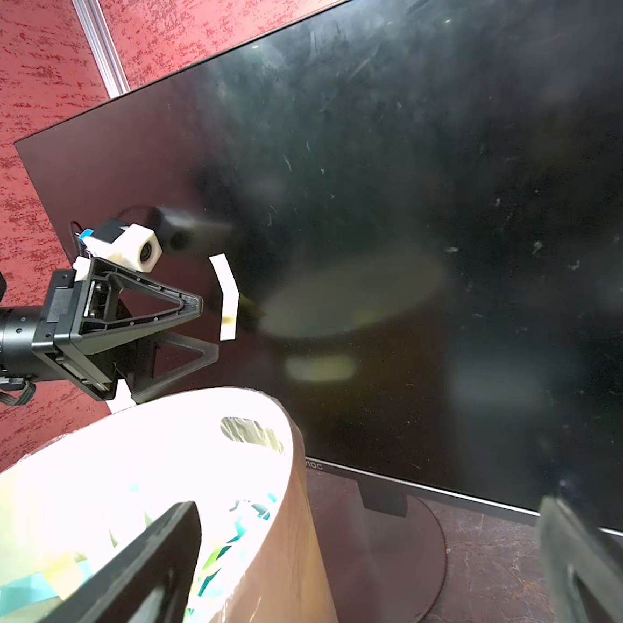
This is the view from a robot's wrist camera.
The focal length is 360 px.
In its own frame, the gripper should go toward the narrow yellow sticky note near column 63, row 574 by 25.3 cm to the left and 22.8 cm down.
The remaining forward travel before the fingers are even with the narrow yellow sticky note near column 63, row 574 is 11.6 cm.
